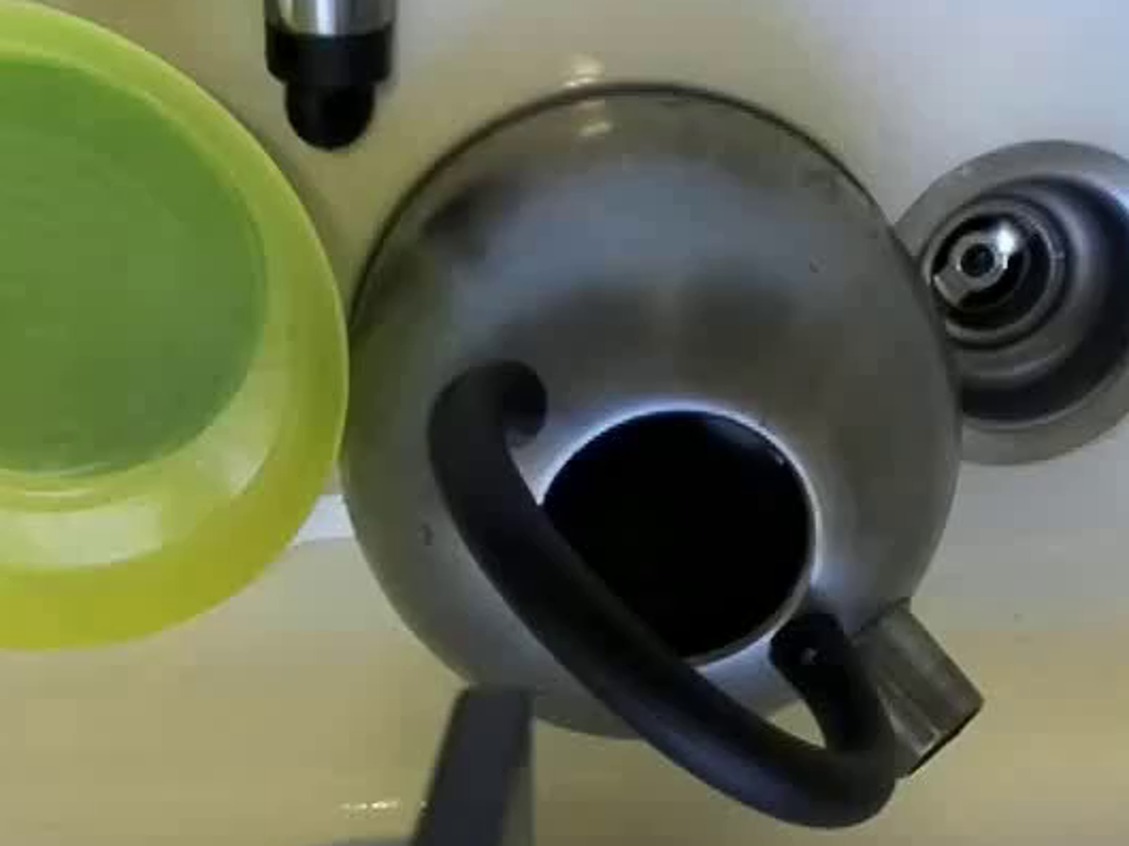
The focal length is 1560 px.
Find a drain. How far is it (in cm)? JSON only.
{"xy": [1040, 231], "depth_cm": 51.7}
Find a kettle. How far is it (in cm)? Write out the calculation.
Position in the image: (652, 427)
Opposite edges: (346, 484), (958, 439)
Apparent size = √((958 - 346)² + (484 - 439)²) = 614 px
True size ≈ 17.4 cm
Distance from the camera = focal length · true size / apparent size = 1560 · 17.4 / 614 = 44.2 cm
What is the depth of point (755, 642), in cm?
42.6
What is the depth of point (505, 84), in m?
0.474
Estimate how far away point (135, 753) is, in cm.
57.2
